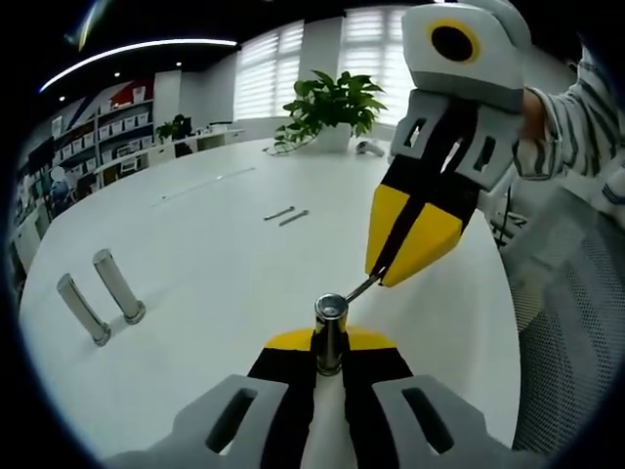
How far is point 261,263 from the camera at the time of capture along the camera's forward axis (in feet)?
0.64

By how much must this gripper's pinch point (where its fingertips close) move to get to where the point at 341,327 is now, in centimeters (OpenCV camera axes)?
(0.3, -2.0, -3.2)

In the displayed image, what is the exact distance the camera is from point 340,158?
675 mm

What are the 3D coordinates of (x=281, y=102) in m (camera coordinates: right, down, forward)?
(-0.699, -2.158, 2.700)

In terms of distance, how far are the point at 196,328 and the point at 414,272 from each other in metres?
0.15

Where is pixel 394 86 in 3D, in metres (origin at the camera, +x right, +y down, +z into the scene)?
(0.779, -1.743, 1.803)

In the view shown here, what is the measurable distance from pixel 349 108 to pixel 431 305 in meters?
0.76

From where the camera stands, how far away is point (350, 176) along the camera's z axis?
484 mm

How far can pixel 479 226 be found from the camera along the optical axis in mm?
319

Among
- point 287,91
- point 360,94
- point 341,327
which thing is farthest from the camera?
point 287,91

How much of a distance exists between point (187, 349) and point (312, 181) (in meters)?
0.39

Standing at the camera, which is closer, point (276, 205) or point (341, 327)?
point (341, 327)

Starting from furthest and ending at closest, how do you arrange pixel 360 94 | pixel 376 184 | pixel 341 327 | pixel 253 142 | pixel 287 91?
1. pixel 287 91
2. pixel 253 142
3. pixel 360 94
4. pixel 376 184
5. pixel 341 327

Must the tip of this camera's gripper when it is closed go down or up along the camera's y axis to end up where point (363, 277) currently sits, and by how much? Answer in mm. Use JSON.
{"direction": "up", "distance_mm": 23}

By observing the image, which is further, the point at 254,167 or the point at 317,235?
the point at 254,167

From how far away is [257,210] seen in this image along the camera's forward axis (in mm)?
291

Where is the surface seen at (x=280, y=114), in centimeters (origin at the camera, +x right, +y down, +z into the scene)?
(-72.1, -197.5, 281.8)

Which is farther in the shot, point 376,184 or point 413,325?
point 376,184

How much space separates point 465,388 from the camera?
0.297ft

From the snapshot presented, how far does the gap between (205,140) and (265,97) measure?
1.27m

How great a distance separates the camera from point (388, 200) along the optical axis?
103 mm

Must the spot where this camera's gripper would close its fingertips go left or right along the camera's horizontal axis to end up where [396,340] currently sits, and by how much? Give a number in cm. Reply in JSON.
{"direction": "right", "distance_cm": 4.8}

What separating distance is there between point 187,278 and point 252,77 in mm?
4099

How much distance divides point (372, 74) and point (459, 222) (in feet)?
8.77

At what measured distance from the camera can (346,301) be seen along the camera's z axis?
0.09 metres

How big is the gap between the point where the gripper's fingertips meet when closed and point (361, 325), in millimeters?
36

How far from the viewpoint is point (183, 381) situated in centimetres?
8.4
